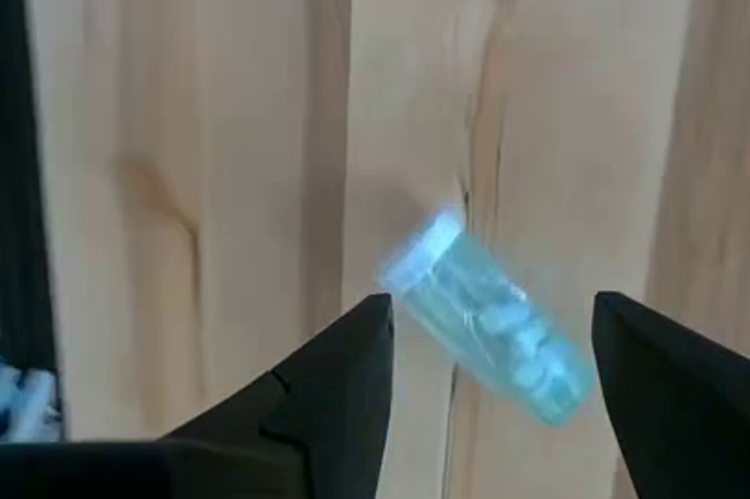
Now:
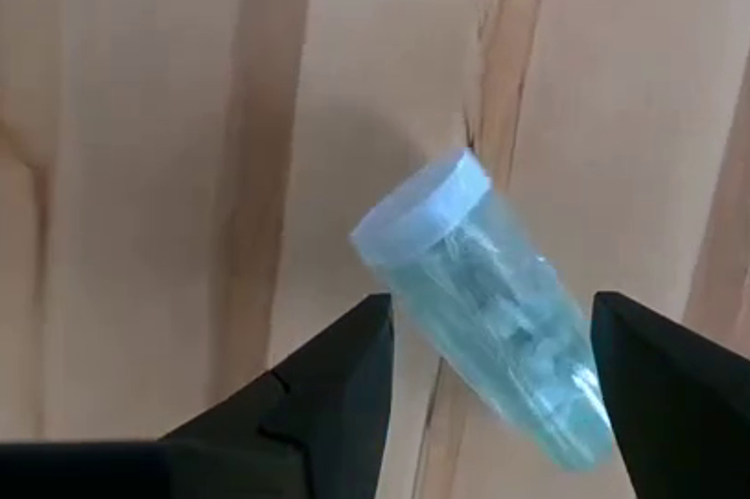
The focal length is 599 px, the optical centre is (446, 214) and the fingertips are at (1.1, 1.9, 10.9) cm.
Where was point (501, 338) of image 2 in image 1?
[483, 337]
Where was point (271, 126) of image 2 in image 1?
[330, 193]
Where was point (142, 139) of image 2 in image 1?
[252, 206]
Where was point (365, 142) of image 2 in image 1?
[389, 201]
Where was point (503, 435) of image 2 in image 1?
[507, 402]
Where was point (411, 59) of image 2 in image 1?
[419, 141]
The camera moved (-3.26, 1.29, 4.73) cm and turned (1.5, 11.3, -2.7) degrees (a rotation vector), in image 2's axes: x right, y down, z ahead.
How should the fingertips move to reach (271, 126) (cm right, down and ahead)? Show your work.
Same point in image 1: (330, 193)
Lens distortion: small
Corrected for the turn = (330, 193) rotated by (-1.5, -11.3, 2.7) degrees = (202, 199)
Disparity in y = 199 - 126 = 73 px
Pixels from centre = 199 - 214 = -15 px
Depth = (focal length * move down - pixels from centre * move ahead) / disparity = (599 * 1.29 - (-15) * 4.73) / 73 = (772.71 - (-70.95)) / 73 = 843.66 / 73 = 11.6 cm
Right of the camera = (x - centre x) * depth / focal length = (271 - 446) * 11.6 / 599 = -3.4 cm
Down from the camera = (y - centre y) * depth / focal length = (126 - 214) * 11.6 / 599 = -1.7 cm
Offset = (right, down, depth) - fingertips = (-3.4, -1.7, 11.6) - (1.1, 1.9, 10.9) = (-4.5, -3.6, 0.7) cm
Would closing now pinch that exact spot? no
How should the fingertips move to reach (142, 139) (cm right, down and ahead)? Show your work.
Same point in image 1: (252, 206)
Lens distortion: small
Corrected for the turn = (252, 206) rotated by (-1.5, -11.3, 2.7) degrees = (111, 209)
Disparity in y = 209 - 139 = 70 px
Pixels from centre = 209 - 214 = -5 px
Depth = (focal length * move down - pixels from centre * move ahead) / disparity = (599 * 1.29 - (-5) * 4.73) / 70 = (772.71 - (-23.65)) / 70 = 796.36 / 70 = 11.4 cm
Right of the camera = (x - centre x) * depth / focal length = (142 - 446) * 11.4 / 599 = -5.8 cm
Down from the camera = (y - centre y) * depth / focal length = (139 - 214) * 11.4 / 599 = -1.4 cm
Offset = (right, down, depth) - fingertips = (-5.8, -1.4, 11.4) - (1.1, 1.9, 10.9) = (-6.9, -3.3, 0.5) cm
Would closing now pinch that exact spot? no
